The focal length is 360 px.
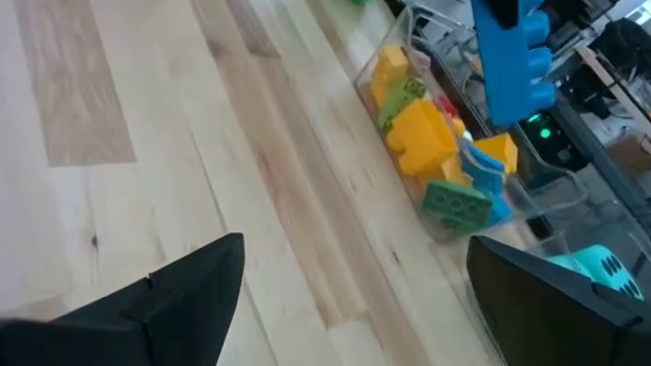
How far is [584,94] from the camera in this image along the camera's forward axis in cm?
297.6

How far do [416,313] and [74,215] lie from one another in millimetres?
261

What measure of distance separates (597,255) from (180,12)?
0.485 metres

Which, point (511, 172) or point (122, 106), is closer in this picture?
point (122, 106)

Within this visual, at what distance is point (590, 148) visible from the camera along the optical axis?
266.0 cm

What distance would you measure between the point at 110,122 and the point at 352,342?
0.737ft

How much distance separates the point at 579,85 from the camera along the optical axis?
298.8 centimetres

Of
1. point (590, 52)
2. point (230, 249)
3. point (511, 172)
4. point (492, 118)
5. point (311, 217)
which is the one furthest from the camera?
point (590, 52)

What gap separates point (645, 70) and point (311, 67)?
3186mm

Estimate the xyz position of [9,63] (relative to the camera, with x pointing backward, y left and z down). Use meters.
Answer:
(-0.220, 0.195, -0.073)

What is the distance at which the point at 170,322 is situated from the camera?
65mm

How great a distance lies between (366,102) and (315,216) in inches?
7.66

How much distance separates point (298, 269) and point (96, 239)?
0.130m

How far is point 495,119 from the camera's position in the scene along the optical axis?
0.360 meters

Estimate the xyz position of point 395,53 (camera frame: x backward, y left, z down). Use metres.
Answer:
(-0.402, -0.078, -0.144)

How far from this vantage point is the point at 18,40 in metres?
0.231

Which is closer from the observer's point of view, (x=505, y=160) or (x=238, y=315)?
(x=238, y=315)

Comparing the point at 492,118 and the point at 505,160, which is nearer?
the point at 492,118

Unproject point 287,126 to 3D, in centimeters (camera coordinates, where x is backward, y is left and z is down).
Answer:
(-33.6, 3.5, -5.3)

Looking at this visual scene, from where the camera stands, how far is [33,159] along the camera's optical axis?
20.1 centimetres

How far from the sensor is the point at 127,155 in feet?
0.765

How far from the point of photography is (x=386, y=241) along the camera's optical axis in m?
0.332

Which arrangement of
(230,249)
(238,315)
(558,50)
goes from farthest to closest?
(558,50) → (238,315) → (230,249)
